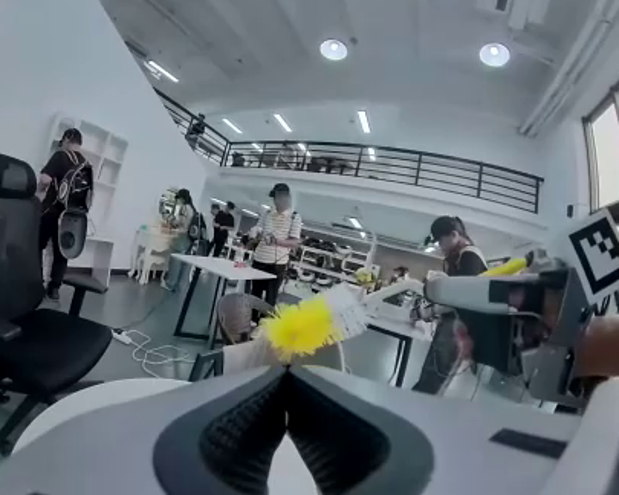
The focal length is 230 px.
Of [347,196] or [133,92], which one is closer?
[133,92]

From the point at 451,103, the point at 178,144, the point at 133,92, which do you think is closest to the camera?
the point at 133,92

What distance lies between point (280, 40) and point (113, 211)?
5.417 m

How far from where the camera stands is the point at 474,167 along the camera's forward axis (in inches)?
165.43

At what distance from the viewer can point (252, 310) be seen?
1596 mm

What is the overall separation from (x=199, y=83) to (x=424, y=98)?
6.740 m

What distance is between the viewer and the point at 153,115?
8.468 feet

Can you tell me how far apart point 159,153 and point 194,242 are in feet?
4.748

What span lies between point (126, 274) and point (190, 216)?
4.278 feet

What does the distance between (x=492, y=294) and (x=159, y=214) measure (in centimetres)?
389.6

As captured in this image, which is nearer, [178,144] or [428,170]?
[178,144]

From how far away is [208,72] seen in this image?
5698 mm

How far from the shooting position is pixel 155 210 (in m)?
3.030

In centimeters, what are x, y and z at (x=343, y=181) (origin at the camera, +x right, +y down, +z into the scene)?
(69.2, -134.9, 459.3)

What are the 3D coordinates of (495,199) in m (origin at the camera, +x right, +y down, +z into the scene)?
(3.833, -0.987, 4.066)

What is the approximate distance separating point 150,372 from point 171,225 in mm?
2553

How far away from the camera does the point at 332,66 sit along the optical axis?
488.4 centimetres

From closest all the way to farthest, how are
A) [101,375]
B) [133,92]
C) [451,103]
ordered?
[101,375], [133,92], [451,103]

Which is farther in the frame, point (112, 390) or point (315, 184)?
point (315, 184)

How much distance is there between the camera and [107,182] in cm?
218.7

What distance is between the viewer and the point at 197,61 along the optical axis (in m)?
5.236

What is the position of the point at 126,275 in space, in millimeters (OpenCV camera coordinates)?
(-2673, 412, 2760)

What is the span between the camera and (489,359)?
0.183 m
